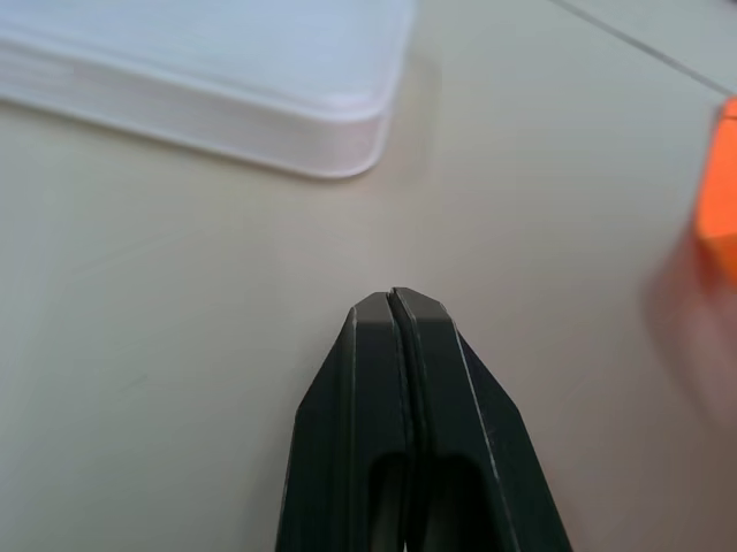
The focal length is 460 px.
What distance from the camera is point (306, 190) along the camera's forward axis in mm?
120

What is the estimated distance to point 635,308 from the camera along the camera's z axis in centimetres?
13.0

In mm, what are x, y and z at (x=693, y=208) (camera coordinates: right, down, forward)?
(117, -24, 158)

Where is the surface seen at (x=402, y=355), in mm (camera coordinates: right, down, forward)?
(6, 12, 69)

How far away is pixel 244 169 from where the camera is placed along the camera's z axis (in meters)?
0.119

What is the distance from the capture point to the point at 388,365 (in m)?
0.066

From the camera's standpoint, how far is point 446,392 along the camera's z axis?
6.2 cm

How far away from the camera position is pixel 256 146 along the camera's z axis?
4.77 inches

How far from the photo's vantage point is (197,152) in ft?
0.392

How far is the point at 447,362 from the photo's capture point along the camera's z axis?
2.59 inches

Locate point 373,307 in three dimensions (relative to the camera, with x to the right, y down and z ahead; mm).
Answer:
(2, 6, 82)

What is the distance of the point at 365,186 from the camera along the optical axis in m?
0.125
